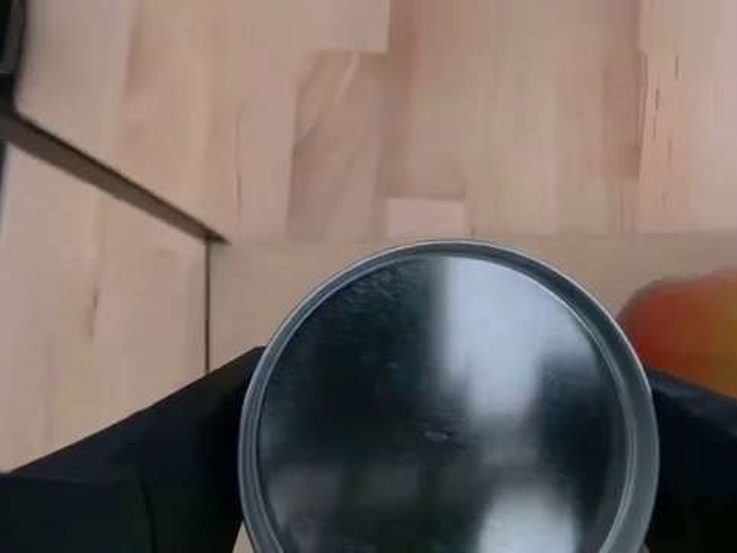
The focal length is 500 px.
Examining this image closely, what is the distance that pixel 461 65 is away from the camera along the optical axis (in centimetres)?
27.1

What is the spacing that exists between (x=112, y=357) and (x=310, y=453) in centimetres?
21.2

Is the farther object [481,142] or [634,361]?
[481,142]

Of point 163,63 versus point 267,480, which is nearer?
point 267,480

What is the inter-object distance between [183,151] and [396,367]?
22.6cm

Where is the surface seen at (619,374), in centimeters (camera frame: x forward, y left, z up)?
(8.2, -4.2, -1.6)

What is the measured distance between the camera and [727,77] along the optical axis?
0.880 feet

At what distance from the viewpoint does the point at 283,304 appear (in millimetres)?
217

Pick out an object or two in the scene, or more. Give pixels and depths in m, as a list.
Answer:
- can (449,403): 0.083 m

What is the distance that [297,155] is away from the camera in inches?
10.53

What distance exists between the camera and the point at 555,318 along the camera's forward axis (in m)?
0.085

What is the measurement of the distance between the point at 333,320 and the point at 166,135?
225 millimetres

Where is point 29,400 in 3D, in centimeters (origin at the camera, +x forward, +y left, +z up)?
(25.4, 17.0, -6.2)

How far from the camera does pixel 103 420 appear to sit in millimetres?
253

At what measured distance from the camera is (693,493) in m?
0.073

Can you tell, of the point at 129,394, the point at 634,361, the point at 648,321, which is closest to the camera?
the point at 634,361

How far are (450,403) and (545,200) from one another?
0.207m

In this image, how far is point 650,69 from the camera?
0.269 meters
